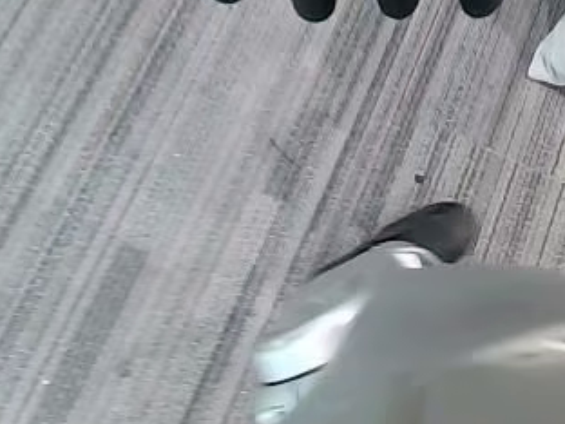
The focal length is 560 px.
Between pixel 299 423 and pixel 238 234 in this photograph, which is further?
pixel 238 234

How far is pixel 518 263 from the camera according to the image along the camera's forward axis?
601 millimetres

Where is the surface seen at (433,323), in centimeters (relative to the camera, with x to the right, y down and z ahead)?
(5.5, 4.1, 20.2)

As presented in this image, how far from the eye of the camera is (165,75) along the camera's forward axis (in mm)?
638

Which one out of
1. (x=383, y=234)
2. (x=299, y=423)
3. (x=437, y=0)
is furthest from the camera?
(x=437, y=0)

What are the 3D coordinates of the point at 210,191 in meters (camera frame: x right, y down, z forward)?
(-0.074, -0.023, 0.621)

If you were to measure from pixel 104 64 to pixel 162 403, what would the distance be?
359 millimetres

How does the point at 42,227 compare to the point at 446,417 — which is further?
the point at 42,227

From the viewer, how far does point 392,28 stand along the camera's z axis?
0.640m

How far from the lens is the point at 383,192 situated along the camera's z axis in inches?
24.25

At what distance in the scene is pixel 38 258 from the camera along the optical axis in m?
0.619

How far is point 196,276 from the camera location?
0.611 metres

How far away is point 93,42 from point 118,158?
0.132 meters

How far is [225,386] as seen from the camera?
59.8 cm

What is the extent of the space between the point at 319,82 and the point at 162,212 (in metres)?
0.221

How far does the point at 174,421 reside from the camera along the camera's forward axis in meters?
0.596

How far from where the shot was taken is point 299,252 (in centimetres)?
61.1

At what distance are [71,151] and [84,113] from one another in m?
0.042

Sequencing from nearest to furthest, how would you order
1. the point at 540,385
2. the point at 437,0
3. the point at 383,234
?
the point at 540,385, the point at 383,234, the point at 437,0

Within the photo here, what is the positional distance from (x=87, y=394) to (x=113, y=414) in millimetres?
32

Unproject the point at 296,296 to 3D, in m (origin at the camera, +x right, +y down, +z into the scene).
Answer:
(0.016, 0.088, 0.600)

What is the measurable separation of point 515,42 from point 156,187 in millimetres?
442

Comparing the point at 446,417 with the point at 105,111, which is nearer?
the point at 446,417
